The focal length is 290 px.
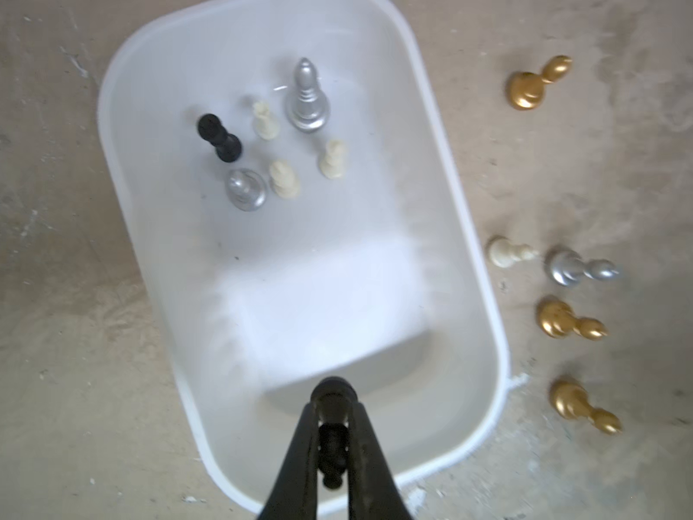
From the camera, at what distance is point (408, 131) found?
173 millimetres

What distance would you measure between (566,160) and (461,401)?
18.8 cm

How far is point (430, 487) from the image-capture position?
221mm

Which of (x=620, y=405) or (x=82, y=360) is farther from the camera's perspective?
(x=620, y=405)

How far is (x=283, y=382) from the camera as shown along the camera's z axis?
20.6 centimetres

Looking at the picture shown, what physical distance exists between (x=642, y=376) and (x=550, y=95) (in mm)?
215

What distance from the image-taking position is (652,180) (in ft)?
0.771

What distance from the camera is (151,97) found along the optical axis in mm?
154

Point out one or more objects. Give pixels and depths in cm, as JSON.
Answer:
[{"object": "white storage box", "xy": [441, 157], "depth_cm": 15.1}]

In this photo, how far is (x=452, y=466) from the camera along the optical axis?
223 mm

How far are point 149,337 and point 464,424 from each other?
0.208 m

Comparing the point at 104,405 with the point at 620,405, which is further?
the point at 620,405

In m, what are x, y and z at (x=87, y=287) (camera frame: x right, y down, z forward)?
(-0.181, 0.018, 0.196)

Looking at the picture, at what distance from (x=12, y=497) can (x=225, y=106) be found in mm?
290

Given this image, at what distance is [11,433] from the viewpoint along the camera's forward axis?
0.631ft

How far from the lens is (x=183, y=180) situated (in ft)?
0.629

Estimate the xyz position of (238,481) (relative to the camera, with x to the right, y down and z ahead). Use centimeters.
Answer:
(-5.4, 10.3, 14.4)
